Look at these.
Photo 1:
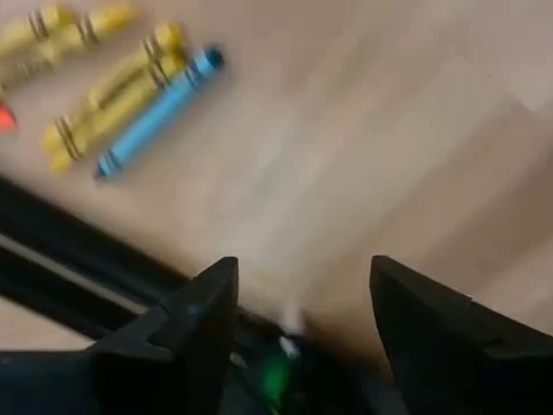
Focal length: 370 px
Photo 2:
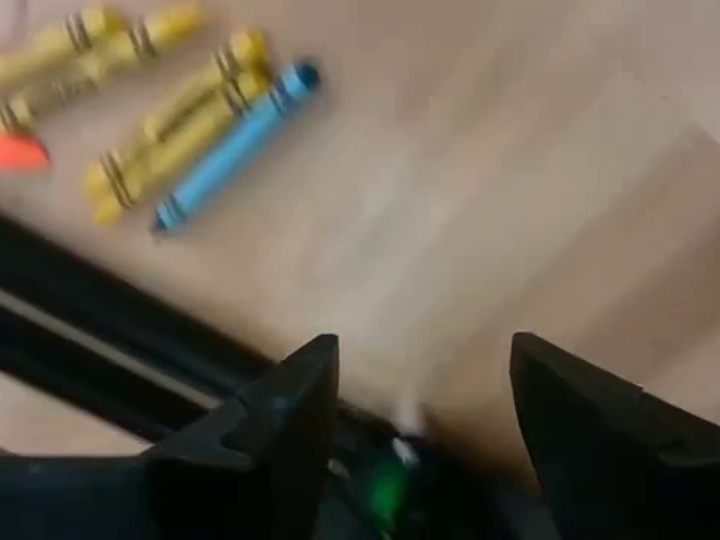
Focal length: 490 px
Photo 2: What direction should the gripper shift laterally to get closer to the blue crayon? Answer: left
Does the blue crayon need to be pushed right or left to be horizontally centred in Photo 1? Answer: right
